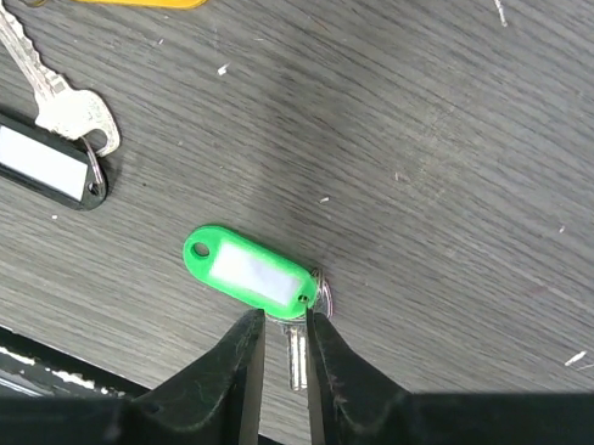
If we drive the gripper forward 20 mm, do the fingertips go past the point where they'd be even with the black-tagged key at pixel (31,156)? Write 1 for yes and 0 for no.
0
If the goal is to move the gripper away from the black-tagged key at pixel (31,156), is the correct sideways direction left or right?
right
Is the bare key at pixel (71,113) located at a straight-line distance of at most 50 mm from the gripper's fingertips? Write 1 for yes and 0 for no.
0
